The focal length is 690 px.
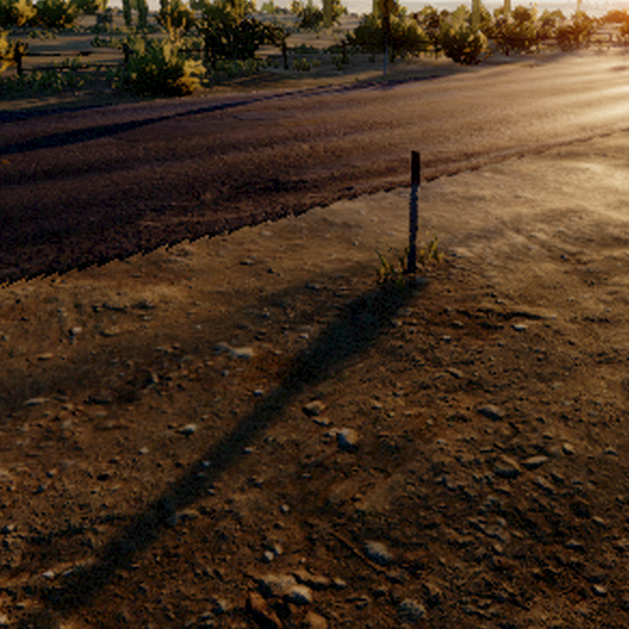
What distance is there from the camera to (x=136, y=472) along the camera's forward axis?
3.90 metres

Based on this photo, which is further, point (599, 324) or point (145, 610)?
point (599, 324)

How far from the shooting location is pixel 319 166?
956 cm

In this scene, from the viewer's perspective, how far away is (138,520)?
11.8ft

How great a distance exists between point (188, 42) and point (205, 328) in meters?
26.4

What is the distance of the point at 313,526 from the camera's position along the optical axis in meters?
3.50

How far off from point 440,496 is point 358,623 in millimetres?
841

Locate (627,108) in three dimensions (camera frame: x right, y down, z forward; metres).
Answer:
(7.32, -4.81, 14.78)

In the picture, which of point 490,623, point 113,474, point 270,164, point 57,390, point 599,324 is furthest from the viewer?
point 270,164

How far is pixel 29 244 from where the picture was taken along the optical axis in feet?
22.3

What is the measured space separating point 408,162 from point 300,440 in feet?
21.5

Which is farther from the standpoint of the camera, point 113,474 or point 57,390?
point 57,390

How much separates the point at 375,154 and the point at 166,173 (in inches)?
122

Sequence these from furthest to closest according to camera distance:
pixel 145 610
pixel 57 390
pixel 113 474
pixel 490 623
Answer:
pixel 57 390 → pixel 113 474 → pixel 145 610 → pixel 490 623

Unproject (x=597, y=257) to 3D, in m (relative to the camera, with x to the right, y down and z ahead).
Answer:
(2.85, -0.58, 6.54)

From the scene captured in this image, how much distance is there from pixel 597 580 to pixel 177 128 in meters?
10.9

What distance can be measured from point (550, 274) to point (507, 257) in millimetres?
509

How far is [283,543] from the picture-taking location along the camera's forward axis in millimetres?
3391

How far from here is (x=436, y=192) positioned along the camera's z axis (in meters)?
8.62

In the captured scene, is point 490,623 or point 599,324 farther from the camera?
point 599,324

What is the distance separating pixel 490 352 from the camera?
4903mm

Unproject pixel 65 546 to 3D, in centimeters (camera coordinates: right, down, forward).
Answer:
(-109, 102, 347)

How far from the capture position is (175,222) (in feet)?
24.0
